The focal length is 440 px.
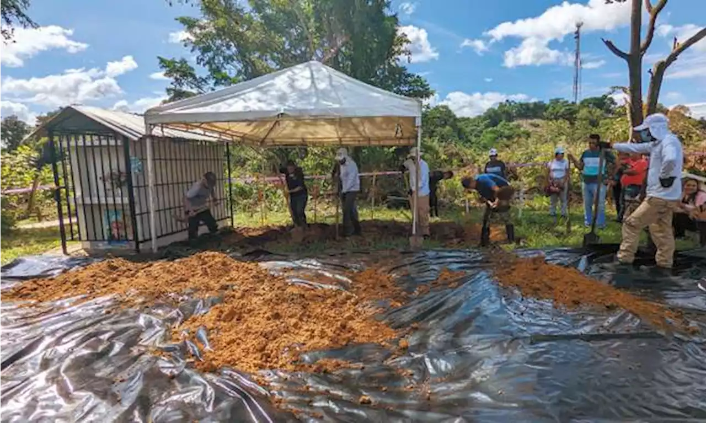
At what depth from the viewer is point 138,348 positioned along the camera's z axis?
3111 millimetres

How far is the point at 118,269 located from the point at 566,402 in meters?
5.05

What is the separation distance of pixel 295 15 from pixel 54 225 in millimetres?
9866

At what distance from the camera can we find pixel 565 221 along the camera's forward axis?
27.1 feet

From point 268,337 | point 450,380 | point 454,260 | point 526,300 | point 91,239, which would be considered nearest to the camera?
point 450,380

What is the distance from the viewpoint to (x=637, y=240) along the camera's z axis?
4.80 meters

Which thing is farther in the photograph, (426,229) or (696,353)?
(426,229)

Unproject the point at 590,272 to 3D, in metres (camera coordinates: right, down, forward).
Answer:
(2.55, 0.65, 4.71)

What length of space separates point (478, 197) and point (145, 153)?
8.29 metres

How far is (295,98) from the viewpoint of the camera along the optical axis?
21.6ft

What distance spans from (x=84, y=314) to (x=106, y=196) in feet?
12.7

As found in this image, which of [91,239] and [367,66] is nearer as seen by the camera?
[91,239]

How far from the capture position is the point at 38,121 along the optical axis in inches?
901

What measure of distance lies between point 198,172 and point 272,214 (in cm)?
312

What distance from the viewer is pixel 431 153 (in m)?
14.2

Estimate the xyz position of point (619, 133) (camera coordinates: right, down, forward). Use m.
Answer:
(7.94, -2.32, 13.09)

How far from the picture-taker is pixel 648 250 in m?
5.38

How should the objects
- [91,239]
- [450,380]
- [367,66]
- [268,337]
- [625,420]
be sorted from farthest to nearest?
[367,66] > [91,239] > [268,337] > [450,380] > [625,420]

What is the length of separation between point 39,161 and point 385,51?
14515 mm

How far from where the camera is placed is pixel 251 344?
3041mm

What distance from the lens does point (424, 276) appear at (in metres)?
4.73

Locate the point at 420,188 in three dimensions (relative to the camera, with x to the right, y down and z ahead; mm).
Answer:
(1083, -371, 7031)
